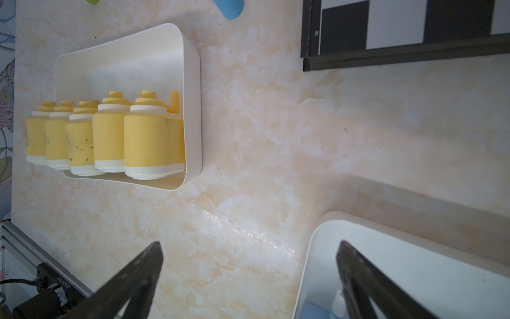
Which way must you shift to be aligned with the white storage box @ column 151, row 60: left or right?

Left.

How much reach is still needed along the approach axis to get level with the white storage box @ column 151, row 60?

Roughly 24.0 centimetres.

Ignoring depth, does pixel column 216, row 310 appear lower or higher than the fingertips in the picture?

Lower.

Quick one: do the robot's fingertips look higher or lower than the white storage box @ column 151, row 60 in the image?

Lower.

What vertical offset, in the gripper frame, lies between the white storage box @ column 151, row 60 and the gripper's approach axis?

Up by 8.5 centimetres.

